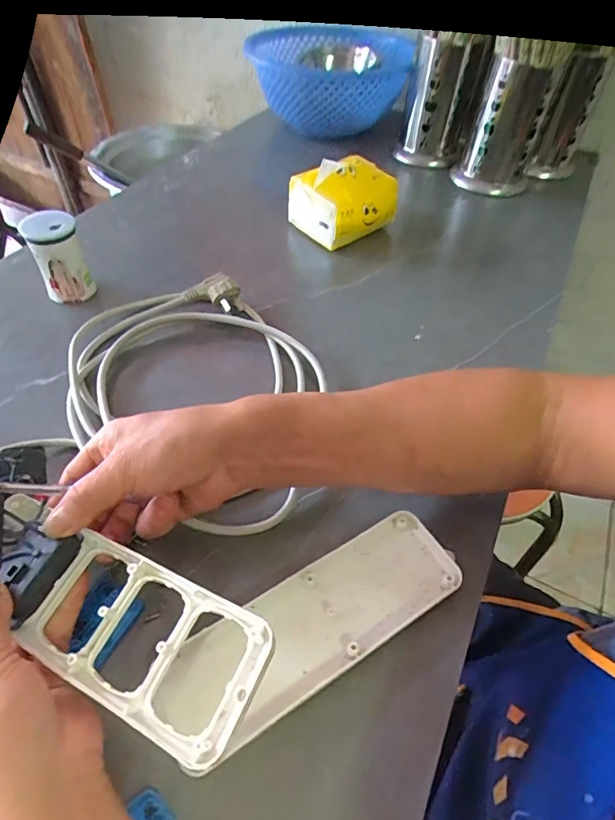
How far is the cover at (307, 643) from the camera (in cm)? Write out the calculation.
Edges: (166, 723), (430, 532)
True span ≈ 21.3 cm
Span in pixels = √((430 − 166)² + (723 − 532)²) = 326 px
Focal length ≈ 470 px
Distance = focal length × true span / span in pixels = 470 × 21.3 / 326 = 30.7 cm
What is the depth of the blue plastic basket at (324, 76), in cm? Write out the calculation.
Edges: (244, 55), (415, 55)
True span ≈ 30.0 cm
Span in pixels = 415 − 244 = 171 px
Distance = focal length × true span / span in pixels = 470 × 30.0 / 171 = 82.5 cm
